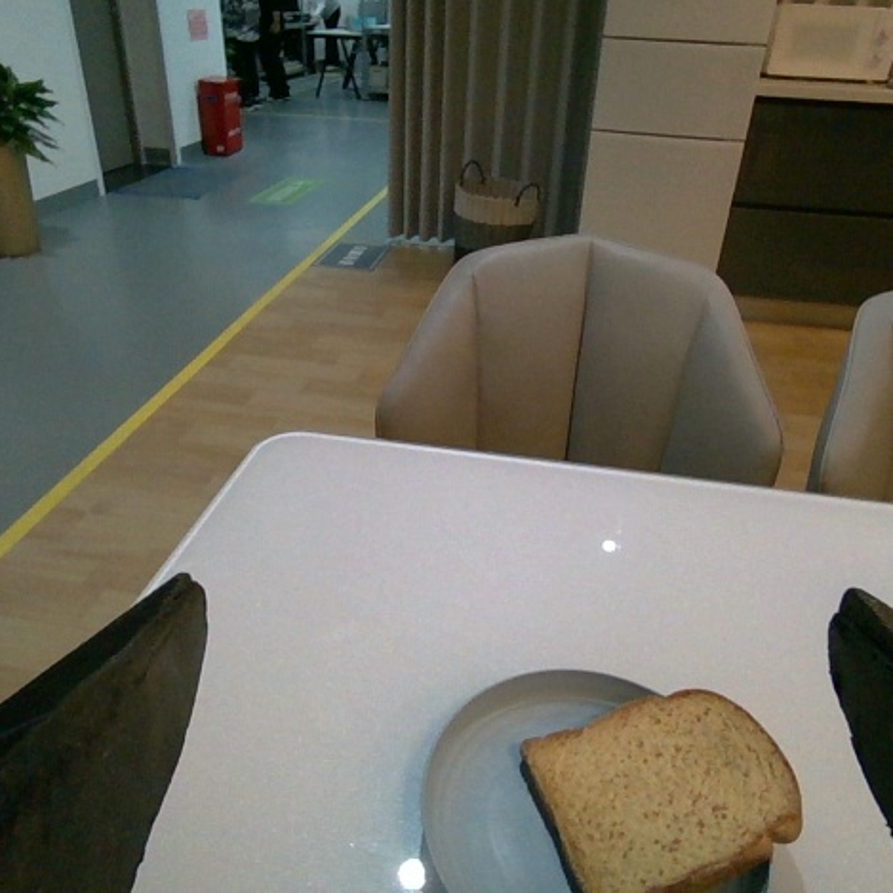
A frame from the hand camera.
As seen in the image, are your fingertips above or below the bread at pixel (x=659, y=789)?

above

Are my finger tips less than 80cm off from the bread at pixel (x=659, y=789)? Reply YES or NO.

YES

